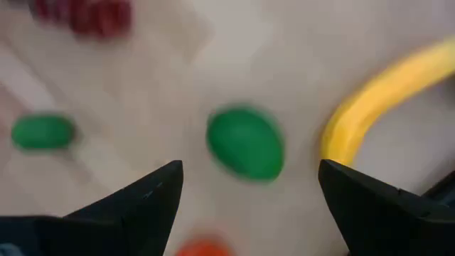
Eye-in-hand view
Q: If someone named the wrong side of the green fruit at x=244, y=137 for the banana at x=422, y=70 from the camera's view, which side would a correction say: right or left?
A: Right
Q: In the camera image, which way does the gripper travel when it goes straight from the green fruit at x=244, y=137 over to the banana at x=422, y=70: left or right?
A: Right
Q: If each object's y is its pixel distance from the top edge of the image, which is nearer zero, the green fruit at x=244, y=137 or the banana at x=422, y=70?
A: The banana
